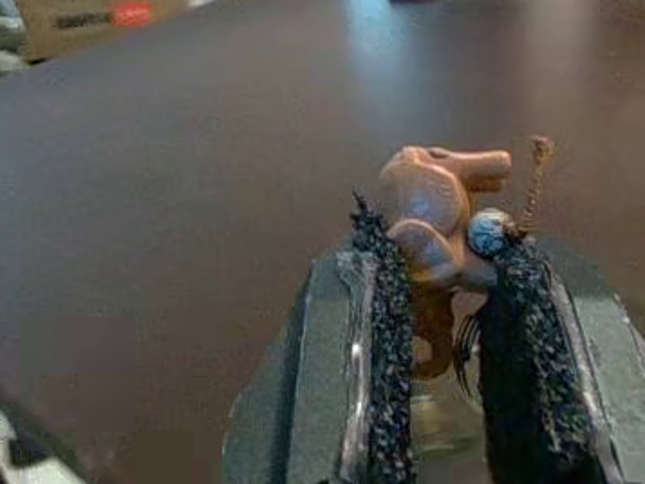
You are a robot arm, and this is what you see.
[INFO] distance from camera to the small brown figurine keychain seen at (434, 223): 10.6 cm
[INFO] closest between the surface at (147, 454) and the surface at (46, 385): the surface at (147, 454)
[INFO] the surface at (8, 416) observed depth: 29.5 cm
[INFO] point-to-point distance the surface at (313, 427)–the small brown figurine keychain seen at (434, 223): 4.2 cm
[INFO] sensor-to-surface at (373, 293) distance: 8.9 cm
